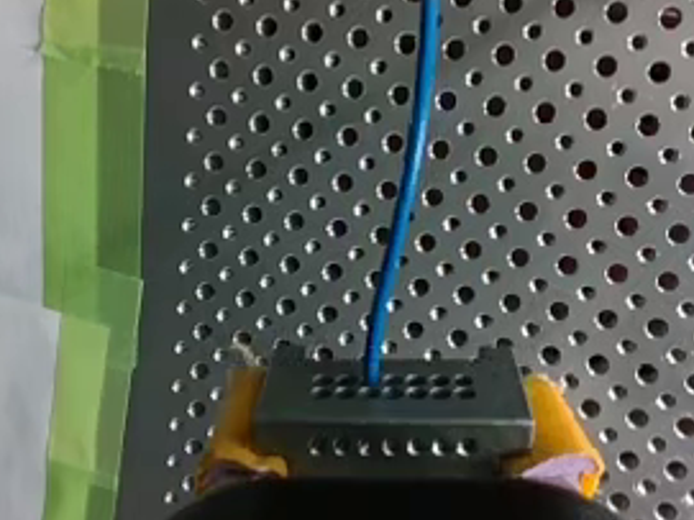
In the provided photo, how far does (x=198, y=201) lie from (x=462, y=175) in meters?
0.120

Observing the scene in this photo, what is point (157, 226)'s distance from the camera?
0.363 meters

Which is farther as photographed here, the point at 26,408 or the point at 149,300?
the point at 26,408

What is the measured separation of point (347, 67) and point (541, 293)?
0.413ft

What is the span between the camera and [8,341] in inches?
15.71

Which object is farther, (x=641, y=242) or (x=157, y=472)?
(x=157, y=472)

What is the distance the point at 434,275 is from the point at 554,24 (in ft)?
0.369

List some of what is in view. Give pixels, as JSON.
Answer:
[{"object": "connector", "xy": [393, 400]}, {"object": "blue cable", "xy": [405, 213]}]

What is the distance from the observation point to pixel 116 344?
0.381 meters

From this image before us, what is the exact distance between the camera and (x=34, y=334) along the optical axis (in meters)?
0.393

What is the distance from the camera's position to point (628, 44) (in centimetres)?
29.8

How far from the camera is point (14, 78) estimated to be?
36.7 cm

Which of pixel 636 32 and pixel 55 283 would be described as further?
pixel 55 283

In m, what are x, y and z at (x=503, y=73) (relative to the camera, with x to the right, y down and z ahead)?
(0.063, -0.075, 0.311)

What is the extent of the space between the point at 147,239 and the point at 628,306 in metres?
0.218

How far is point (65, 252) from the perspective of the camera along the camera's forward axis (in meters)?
0.378

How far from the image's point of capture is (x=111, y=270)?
1.227 ft

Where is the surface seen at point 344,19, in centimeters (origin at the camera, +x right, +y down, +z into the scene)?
(-0.1, -9.9, 32.3)
